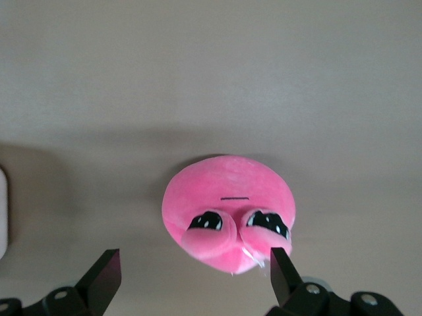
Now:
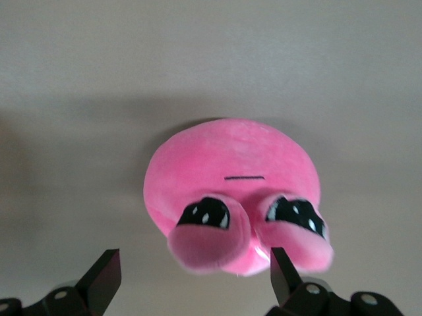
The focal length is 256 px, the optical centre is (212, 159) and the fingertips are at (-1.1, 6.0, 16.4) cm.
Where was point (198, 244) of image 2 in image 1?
[200, 240]
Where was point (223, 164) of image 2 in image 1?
[219, 189]
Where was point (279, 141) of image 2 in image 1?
[261, 172]
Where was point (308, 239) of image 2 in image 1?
[273, 238]
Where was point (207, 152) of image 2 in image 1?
[208, 180]
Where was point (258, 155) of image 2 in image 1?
[245, 182]
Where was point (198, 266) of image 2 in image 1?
[200, 254]
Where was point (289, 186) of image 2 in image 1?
[267, 205]
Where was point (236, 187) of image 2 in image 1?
[228, 205]
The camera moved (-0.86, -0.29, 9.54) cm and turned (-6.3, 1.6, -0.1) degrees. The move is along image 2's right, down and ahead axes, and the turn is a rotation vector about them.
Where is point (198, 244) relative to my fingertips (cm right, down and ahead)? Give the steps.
In image 1: (200, 240)
Lens distortion: small
Without the rotation = (200, 240) rotated by (6.3, -1.6, 0.1) degrees = (193, 210)
Shift in y = 210 - 244 = -34 px
Pixels from centre = 210 - 159 = 51 px
Depth = (focal length * move down - pixels from centre * move ahead) / shift = (256 * (-0.29) - 51 * 9.54) / (-34) = (-74.24 - 486.54) / (-34) = -560.78 / (-34) = 16.5 cm
Right of the camera = (x - centre x) * depth / focal length = (198 - 212) * 16.5 / 256 = -0.9 cm
Down from the camera = (y - centre y) * depth / focal length = (244 - 159) * 16.5 / 256 = 5.5 cm
Offset = (right, down, depth) - fingertips = (-0.9, 5.5, 16.5) - (-1.1, 6.0, 16.4) = (0.2, -0.5, 0.1) cm
Between the fingers? yes
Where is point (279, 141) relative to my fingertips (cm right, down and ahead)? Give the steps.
In image 1: (261, 172)
Lens distortion: small
Without the rotation = (261, 172) rotated by (6.3, -1.6, 0.1) degrees = (254, 144)
Shift in x = 254 - 279 = -25 px
Pixels from centre = 254 - 212 = 42 px
Depth = (focal length * move right - pixels from centre * move ahead) / shift = (256 * (-0.86) - 42 * 9.54) / (-25) = (-220.16 - 400.68) / (-25) = -620.84 / (-25) = 24.8 cm
Right of the camera = (x - centre x) * depth / focal length = (279 - 212) * 24.8 / 256 = 6.5 cm
Down from the camera = (y - centre y) * depth / focal length = (141 - 159) * 24.8 / 256 = -1.7 cm
Offset = (right, down, depth) - fingertips = (6.5, -1.7, 24.8) - (-1.1, 6.0, 16.4) = (7.6, -7.7, 8.4) cm
Between the fingers? no
